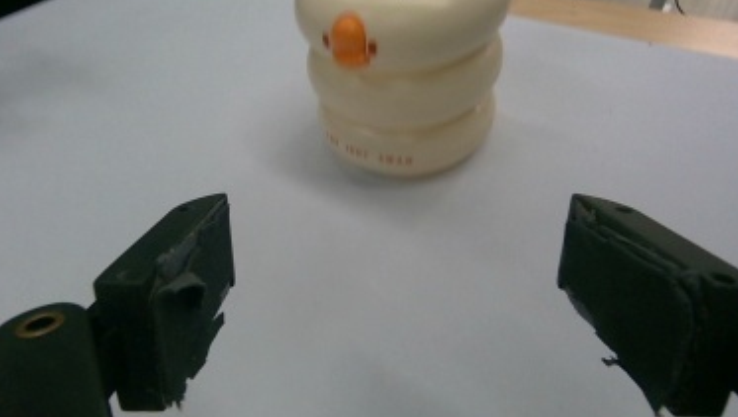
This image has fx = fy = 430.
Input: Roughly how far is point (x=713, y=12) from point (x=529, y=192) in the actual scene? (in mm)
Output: 1819 millimeters
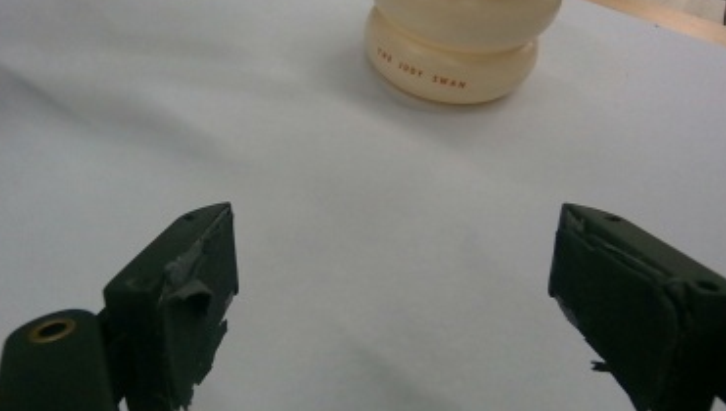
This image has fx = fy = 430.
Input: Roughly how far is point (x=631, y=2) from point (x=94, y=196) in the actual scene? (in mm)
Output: 462 millimeters
